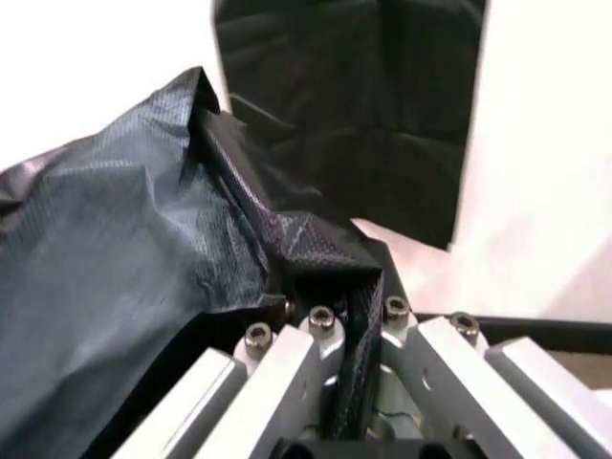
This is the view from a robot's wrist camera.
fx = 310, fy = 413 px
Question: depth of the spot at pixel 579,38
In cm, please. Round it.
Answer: 34 cm, roughly.

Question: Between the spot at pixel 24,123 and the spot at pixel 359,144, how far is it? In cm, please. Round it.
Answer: Estimated: 55 cm.

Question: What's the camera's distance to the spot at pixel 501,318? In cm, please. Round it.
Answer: Its depth is about 53 cm.

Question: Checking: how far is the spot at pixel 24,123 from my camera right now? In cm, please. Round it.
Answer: 51 cm, roughly.

